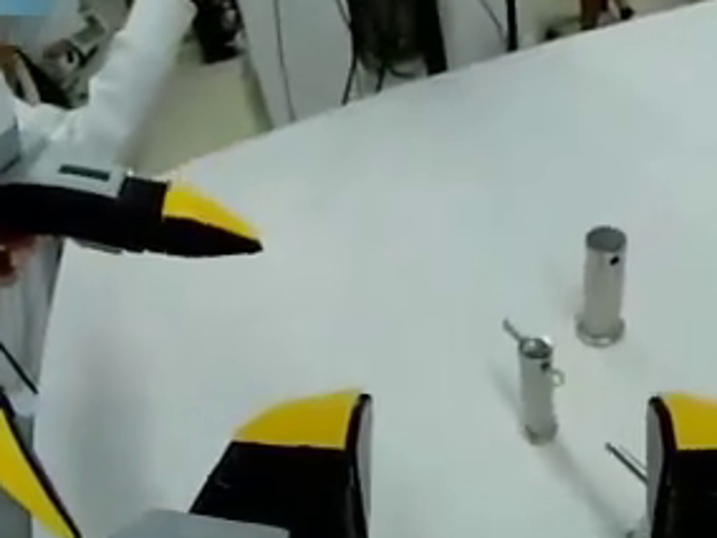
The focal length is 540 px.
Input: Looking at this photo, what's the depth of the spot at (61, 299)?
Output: 393 millimeters
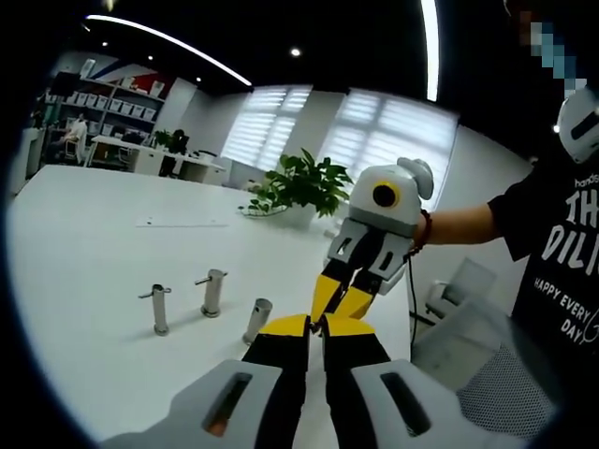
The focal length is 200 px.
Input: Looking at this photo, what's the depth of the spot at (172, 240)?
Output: 343 millimeters
